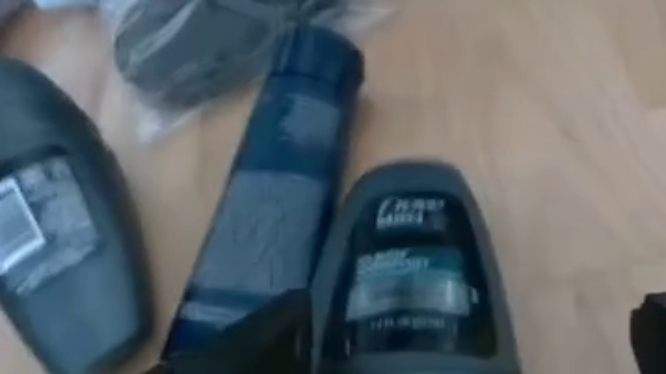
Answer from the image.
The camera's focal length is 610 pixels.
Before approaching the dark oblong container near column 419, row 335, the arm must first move 0.01 m left and 0.01 m down.
